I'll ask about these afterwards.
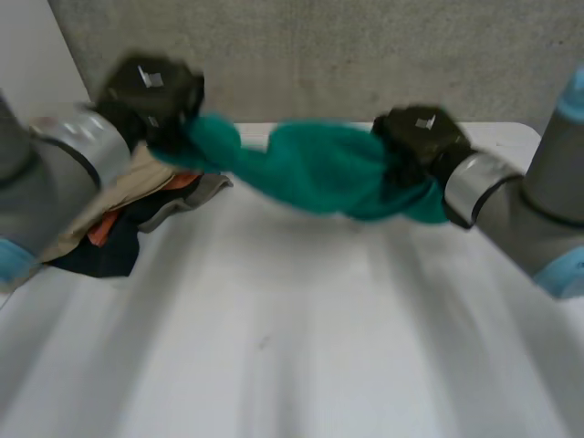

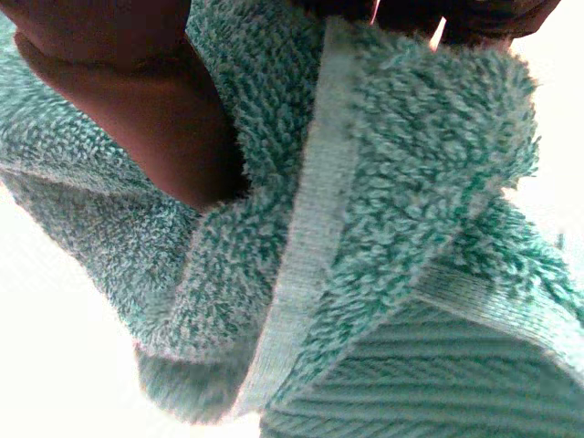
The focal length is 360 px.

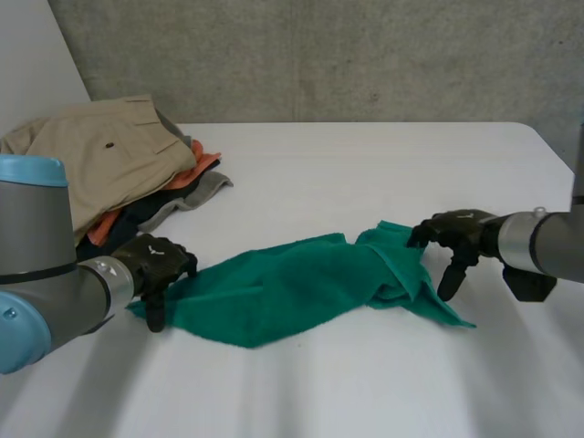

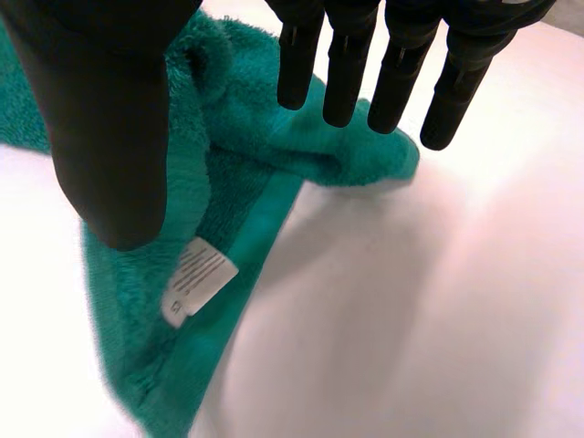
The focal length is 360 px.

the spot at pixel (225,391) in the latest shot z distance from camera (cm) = 16
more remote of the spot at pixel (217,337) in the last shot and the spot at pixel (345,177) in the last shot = spot at pixel (345,177) in the last shot
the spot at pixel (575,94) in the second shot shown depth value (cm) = 48
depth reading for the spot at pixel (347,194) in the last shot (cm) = 23
